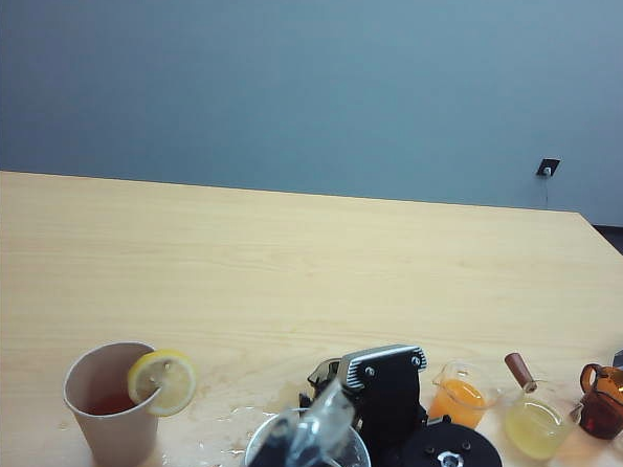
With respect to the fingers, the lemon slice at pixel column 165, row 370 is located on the left.
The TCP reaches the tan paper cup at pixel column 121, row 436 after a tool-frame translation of 16.2 cm left, 23.0 cm down and 19.0 cm forward.
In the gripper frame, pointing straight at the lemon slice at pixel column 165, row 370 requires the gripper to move down.
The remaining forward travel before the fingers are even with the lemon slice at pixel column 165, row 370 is 22.0 cm.
